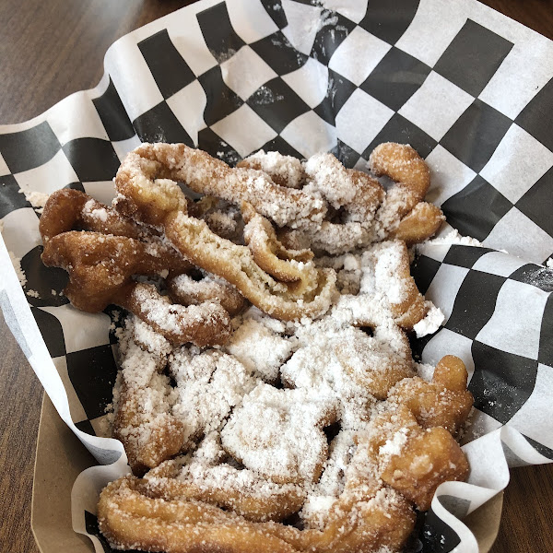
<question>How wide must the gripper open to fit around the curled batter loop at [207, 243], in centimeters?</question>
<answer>About 4cm</answer>
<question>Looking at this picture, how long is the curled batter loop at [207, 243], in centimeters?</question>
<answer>About 8cm</answer>
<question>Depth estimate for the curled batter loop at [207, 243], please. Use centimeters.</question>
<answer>About 29cm</answer>
